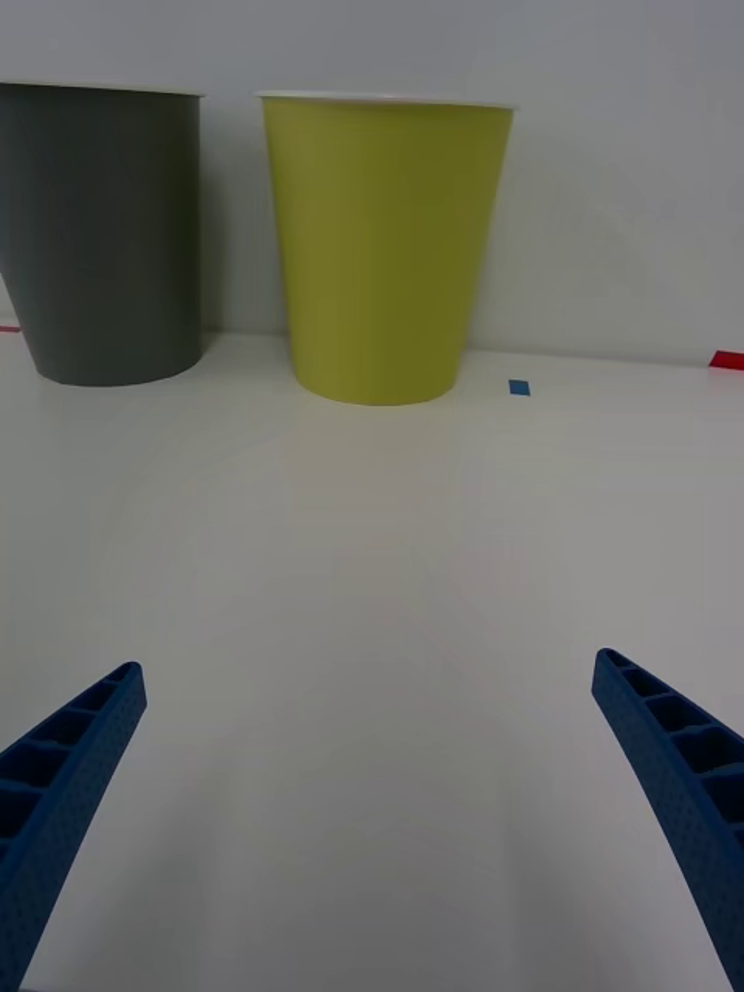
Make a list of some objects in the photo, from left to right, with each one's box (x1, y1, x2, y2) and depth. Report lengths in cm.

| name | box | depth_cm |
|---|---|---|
| dark gray paper cup | [0, 84, 202, 386] | 48.8 |
| yellow paper cup | [260, 93, 513, 405] | 44.4 |

